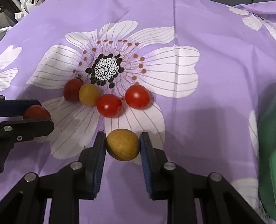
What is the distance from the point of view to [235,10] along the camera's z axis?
1.005 feet

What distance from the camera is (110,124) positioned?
17.2 cm

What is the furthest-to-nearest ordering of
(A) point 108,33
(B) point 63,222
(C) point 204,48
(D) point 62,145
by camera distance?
(A) point 108,33
(C) point 204,48
(D) point 62,145
(B) point 63,222

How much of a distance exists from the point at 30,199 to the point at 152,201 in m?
0.109

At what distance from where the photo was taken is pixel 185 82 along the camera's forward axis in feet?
0.580

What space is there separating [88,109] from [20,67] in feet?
0.585

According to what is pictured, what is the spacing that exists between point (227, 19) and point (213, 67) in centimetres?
22.9

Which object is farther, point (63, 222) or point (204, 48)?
point (204, 48)

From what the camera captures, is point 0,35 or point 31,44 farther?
point 0,35

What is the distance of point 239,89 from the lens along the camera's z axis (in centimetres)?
15.4

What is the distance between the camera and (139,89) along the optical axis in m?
0.165

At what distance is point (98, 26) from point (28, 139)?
231 mm

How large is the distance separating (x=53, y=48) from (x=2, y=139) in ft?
0.579

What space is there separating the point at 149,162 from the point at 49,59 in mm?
202

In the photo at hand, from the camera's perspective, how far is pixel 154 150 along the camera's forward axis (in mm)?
99

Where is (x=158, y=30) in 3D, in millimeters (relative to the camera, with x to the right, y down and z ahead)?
(36, -131, 224)

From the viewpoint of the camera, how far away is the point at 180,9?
28.8 cm

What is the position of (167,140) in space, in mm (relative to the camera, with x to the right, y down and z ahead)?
(30, 29, 157)

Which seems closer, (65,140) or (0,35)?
(65,140)

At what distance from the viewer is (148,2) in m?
0.306

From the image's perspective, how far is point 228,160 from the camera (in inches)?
4.83

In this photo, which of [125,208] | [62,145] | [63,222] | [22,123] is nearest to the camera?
[63,222]

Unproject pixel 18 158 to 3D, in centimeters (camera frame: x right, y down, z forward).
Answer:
(-14.0, 6.1, 13.9)
